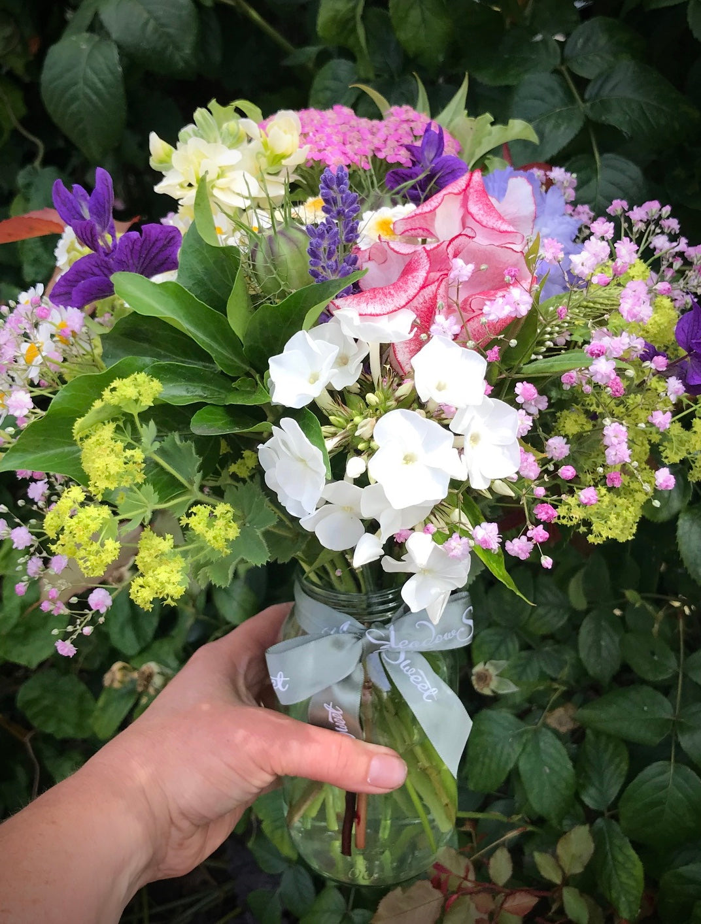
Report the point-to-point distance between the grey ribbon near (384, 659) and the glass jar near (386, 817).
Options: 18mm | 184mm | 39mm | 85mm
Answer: 85mm
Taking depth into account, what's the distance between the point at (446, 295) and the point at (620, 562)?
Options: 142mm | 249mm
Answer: 249mm
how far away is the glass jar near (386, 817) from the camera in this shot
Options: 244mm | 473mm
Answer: 473mm
